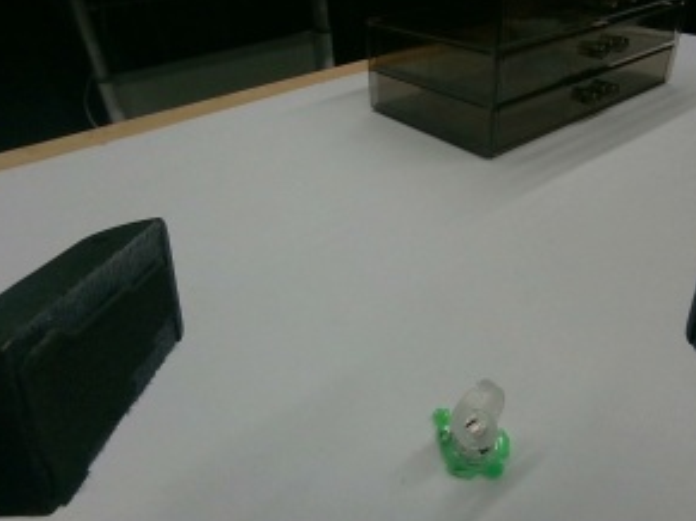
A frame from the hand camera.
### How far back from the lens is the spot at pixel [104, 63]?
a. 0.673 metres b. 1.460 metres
b

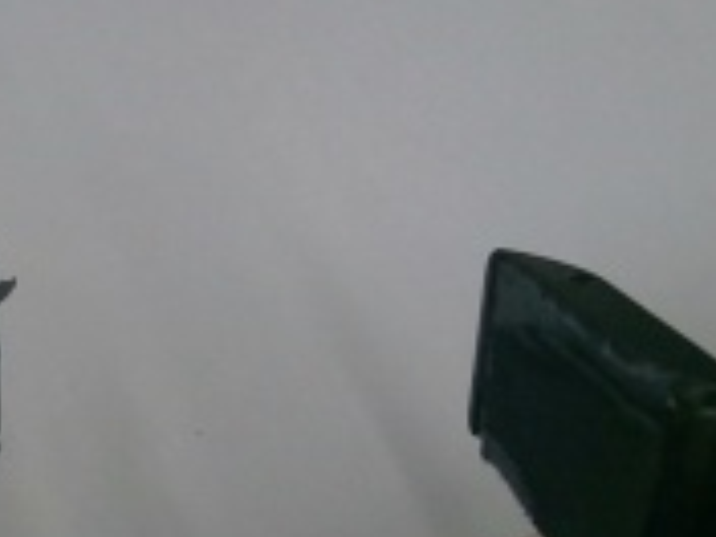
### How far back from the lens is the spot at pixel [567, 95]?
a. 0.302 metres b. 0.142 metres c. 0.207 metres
a

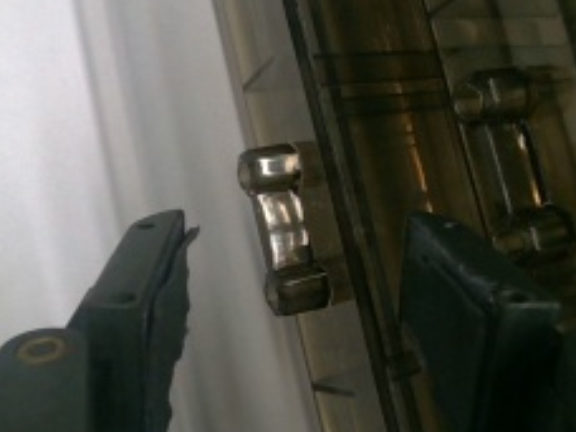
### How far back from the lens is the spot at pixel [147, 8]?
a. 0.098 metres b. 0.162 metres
b

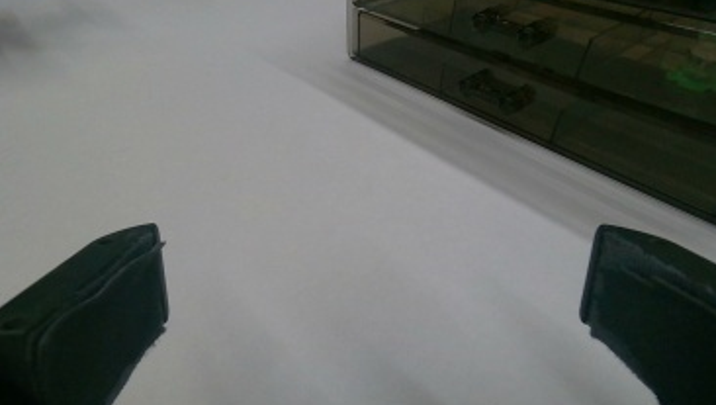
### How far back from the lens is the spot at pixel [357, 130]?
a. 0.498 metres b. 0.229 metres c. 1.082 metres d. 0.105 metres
b

